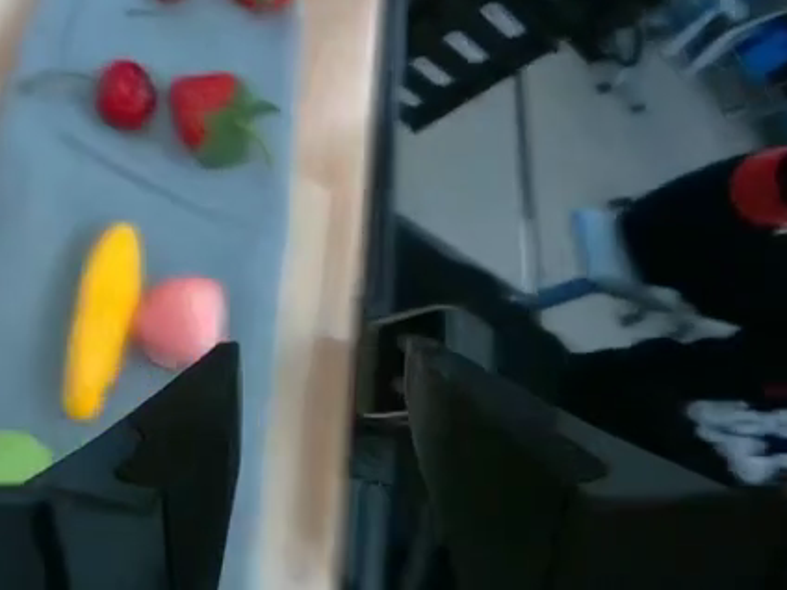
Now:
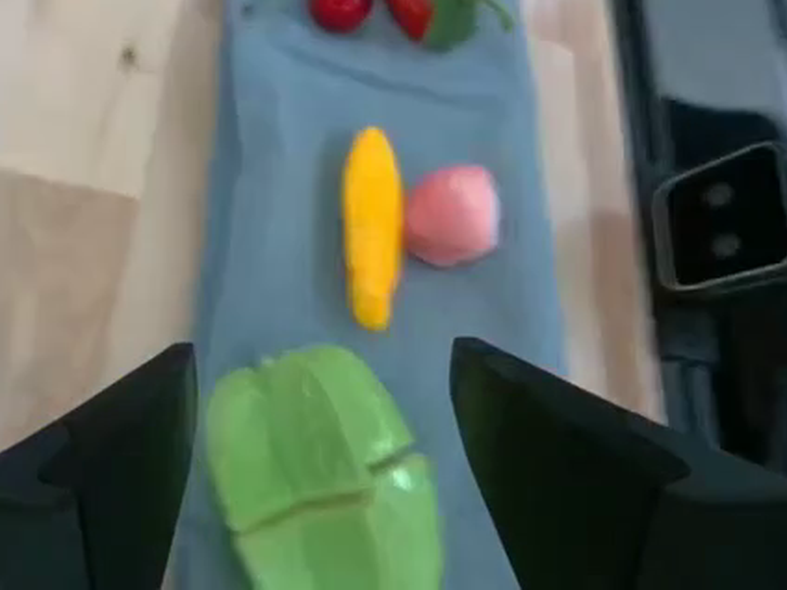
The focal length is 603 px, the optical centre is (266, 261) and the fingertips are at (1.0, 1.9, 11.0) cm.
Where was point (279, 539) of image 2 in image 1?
out of view
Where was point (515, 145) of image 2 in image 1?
[256, 268]
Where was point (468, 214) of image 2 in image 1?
[195, 322]
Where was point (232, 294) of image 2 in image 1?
out of view
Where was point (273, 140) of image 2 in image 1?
[22, 216]
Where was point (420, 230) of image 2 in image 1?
[149, 331]
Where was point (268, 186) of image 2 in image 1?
[3, 260]
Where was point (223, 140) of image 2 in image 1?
out of view
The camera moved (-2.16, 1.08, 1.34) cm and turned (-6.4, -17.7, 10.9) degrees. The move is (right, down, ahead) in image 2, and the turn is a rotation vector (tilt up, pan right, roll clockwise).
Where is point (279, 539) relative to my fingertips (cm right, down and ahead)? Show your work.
Match in image 1: out of view, so can't triangulate
Depth by eye ≈ 12.6 cm
Right of the camera = (x - centre x) · depth / focal length = (279 - 266) · 12.6 / 603 = 0.3 cm
Down from the camera = (y - centre y) · depth / focal length = (539 - 261) · 12.6 / 603 = 5.8 cm
From the fingertips = (right, down, depth) - fingertips = (0.3, 5.8, 12.6) - (1.0, 1.9, 11.0) = (-0.7, 3.9, 1.6) cm
Would the fingertips close on that exact spot? no
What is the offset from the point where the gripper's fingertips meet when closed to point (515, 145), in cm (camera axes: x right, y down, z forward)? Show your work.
Match in image 1: (256, 268)
Lens distortion: small
Without the rotation = (256, 268) rotated by (6.4, 17.7, -10.9) degrees = (442, 183)
Parallax in x = 442 - 515 = -73 px
Pixels from centre = 442 - 266 = 176 px
Depth = (focal length · move right - pixels from centre · move ahead) / parallax = (603 · (-2.16) - 176 · 1.34) / (-73) = (-1302.48 - 235.84) / (-73) = -1538.32 / (-73) = 21.1 cm
Right of the camera = (x - centre x) · depth / focal length = (515 - 266) · 21.1 / 603 = 8.7 cm
Down from the camera = (y - centre y) · depth / focal length = (145 - 261) · 21.1 / 603 = -4.1 cm
From the fingertips = (right, down, depth) - fingertips = (8.7, -4.1, 21.1) - (1.0, 1.9, 11.0) = (7.7, -6.0, 10.1) cm
Would the fingertips close on that exact spot? no
